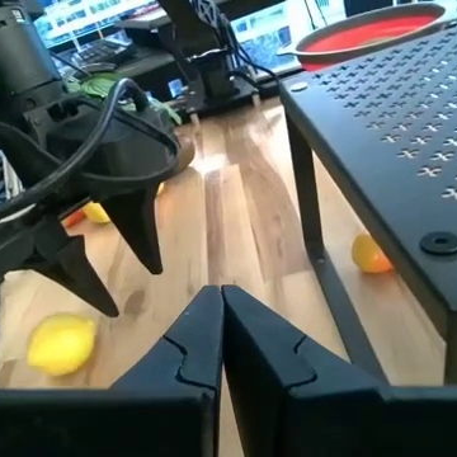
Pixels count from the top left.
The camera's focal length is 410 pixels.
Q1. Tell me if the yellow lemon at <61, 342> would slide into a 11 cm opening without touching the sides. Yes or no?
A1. yes

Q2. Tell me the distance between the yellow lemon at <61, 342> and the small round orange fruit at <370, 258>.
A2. 23.1 cm

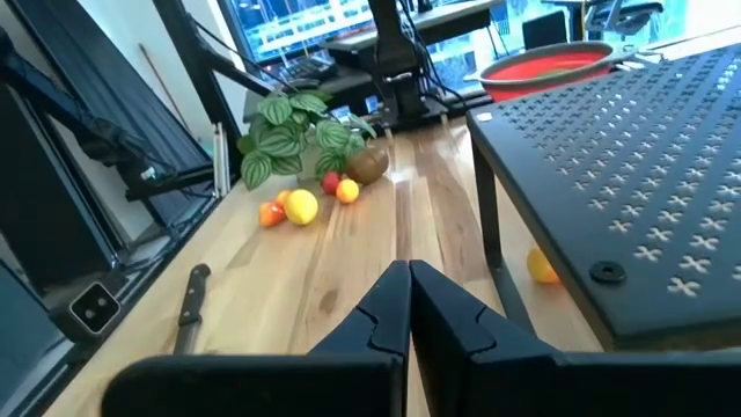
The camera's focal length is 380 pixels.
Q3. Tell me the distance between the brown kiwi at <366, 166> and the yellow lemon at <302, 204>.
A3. 11.6 cm

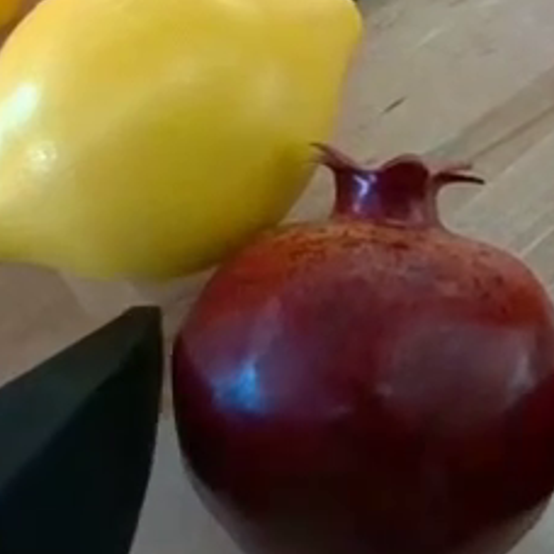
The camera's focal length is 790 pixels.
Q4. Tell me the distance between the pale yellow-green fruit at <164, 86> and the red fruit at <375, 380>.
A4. 4.5 cm

